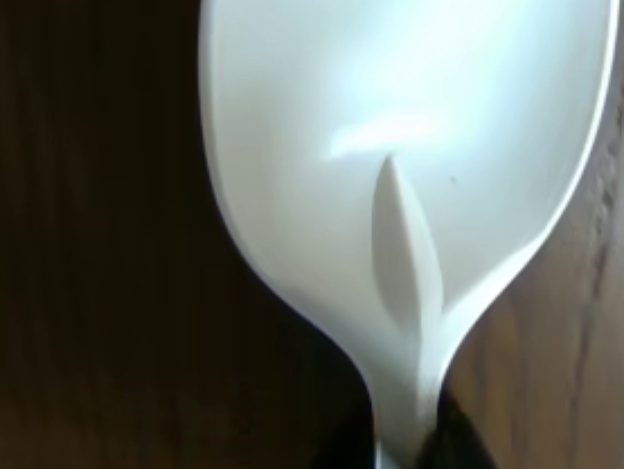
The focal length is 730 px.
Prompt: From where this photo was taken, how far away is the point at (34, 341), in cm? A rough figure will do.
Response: I'd estimate 9 centimeters.

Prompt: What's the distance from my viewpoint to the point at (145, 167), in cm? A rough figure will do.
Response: It's 8 centimeters away.

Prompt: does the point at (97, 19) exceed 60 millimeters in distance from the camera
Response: yes

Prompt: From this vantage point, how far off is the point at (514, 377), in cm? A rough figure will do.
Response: I'd say 9 centimeters.

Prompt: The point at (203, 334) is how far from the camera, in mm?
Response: Looks like 90 millimeters.

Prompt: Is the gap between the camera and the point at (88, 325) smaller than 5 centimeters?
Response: no

